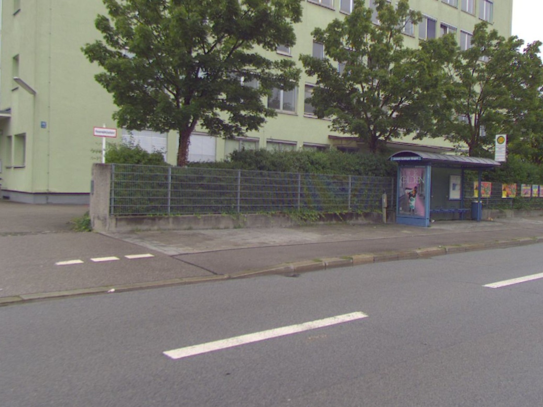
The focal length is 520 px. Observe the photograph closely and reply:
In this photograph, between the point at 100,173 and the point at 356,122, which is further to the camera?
the point at 356,122

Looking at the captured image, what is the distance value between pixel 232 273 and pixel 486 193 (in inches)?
742

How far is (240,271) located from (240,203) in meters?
6.36

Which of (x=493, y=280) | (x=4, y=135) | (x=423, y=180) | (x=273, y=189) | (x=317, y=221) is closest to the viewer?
(x=493, y=280)

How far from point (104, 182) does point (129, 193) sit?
3.00 ft

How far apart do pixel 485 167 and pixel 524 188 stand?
18.6 ft

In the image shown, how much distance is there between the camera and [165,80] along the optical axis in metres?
14.7

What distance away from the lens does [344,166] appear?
62.0 ft

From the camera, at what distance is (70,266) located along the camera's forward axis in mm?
8958

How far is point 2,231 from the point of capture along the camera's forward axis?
1155 centimetres

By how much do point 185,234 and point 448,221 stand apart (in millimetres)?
11914

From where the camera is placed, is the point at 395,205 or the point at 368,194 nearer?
the point at 368,194

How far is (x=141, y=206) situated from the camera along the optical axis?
1347cm

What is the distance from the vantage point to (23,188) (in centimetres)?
2172

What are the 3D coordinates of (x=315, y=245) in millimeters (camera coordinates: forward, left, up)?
(12548, -1048, -984)

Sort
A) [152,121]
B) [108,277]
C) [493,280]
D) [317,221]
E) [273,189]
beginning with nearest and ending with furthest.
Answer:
[108,277] < [493,280] < [152,121] < [273,189] < [317,221]

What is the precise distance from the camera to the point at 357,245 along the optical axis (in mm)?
12844

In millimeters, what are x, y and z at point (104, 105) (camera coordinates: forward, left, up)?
(22577, 7313, 4134)

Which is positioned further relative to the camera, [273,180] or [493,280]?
[273,180]

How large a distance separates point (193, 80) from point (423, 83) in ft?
35.2

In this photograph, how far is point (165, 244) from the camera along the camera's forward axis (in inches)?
449

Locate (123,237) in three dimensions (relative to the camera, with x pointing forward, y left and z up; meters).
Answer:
(12.02, 3.43, -0.75)

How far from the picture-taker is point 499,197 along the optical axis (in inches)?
1027
